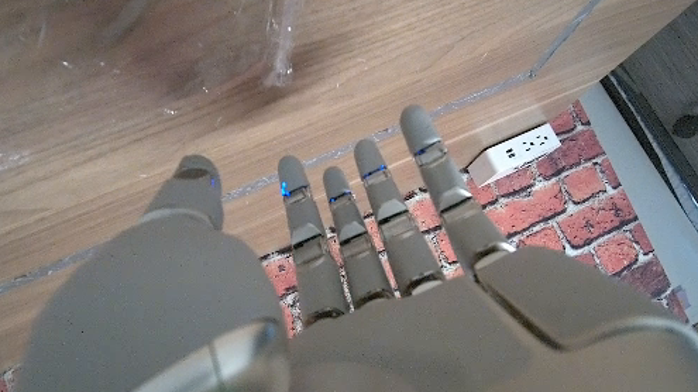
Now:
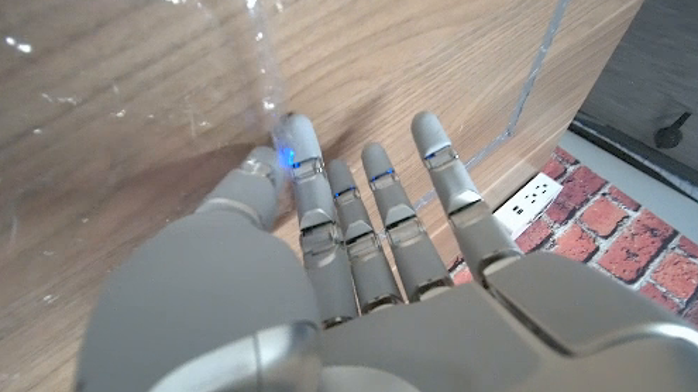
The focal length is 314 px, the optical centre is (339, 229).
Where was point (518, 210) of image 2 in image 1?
[510, 154]
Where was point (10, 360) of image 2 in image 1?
[27, 151]
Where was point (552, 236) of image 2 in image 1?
[531, 187]
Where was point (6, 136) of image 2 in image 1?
out of view
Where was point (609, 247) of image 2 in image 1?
[574, 213]
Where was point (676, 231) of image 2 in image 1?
[636, 218]
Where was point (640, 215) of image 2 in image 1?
[616, 193]
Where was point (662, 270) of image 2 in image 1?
[605, 245]
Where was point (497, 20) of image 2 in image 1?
out of view
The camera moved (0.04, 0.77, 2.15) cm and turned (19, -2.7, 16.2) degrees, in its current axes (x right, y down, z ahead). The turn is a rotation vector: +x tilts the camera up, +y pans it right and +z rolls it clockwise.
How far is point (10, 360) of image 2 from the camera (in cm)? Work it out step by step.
Match in image 1: (27, 151)
Lens distortion: small, but non-square pixels can throw off triangulation
Depth by eye ≈ 13.7 cm
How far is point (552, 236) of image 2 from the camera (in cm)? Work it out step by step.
Match in image 1: (531, 187)
Lens distortion: small
Without the rotation = (531, 187) rotated by (-19, 2.7, -16.2) degrees = (543, 236)
Disparity in x = 543 - 552 = -9 px, too small to triangulate
Depth by eye ≈ 61.1 cm
